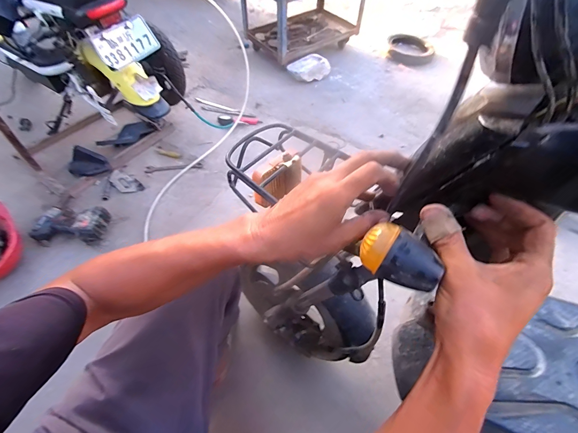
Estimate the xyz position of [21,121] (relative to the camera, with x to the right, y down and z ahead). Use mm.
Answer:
(-1275, -452, 1440)

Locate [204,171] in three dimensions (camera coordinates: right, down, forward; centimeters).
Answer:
(-38.0, -20.1, 136.3)

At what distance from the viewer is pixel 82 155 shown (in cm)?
133.2

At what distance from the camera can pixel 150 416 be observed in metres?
0.461

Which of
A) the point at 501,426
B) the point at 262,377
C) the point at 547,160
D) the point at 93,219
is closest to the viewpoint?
the point at 547,160

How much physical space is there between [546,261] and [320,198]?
18.4 centimetres

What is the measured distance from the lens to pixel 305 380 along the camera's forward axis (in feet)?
2.704

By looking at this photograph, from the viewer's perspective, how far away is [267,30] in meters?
2.046

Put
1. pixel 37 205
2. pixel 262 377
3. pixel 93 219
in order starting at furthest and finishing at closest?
pixel 37 205 > pixel 93 219 > pixel 262 377

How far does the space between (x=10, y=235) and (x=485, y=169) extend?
1297 millimetres

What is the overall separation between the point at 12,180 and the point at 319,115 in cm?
143.4

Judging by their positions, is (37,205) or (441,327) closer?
(441,327)

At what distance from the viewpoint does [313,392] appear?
0.799 m

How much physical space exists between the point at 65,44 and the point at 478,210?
53.02 inches

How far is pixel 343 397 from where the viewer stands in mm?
761

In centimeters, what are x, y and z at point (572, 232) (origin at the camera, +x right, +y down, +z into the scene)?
(111.5, 6.4, 119.1)

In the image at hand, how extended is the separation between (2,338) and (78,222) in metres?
0.940

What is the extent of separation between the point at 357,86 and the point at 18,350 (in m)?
1.924

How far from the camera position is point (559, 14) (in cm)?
17.2

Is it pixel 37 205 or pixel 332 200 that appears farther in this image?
pixel 37 205

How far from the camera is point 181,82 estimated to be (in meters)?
1.396

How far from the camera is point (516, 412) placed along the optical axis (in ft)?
1.600

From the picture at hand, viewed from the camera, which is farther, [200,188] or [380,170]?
[200,188]
